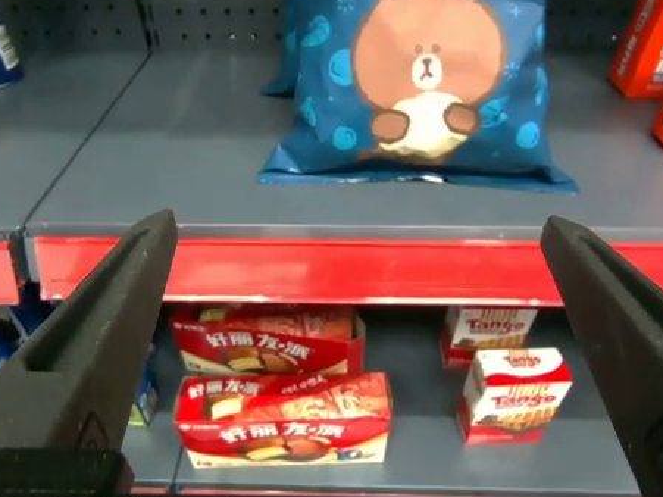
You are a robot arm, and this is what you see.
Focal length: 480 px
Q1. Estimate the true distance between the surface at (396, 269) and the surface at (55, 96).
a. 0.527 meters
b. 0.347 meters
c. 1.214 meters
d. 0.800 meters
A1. b. 0.347 meters

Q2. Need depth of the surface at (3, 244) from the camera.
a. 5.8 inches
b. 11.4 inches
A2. b. 11.4 inches

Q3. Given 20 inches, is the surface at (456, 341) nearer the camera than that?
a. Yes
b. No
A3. b. No

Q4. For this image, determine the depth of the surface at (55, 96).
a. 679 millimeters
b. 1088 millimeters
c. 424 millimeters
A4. c. 424 millimeters

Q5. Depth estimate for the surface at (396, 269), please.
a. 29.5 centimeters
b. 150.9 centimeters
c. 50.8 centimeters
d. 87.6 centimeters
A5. a. 29.5 centimeters

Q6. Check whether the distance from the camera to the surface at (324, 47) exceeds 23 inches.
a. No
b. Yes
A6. a. No

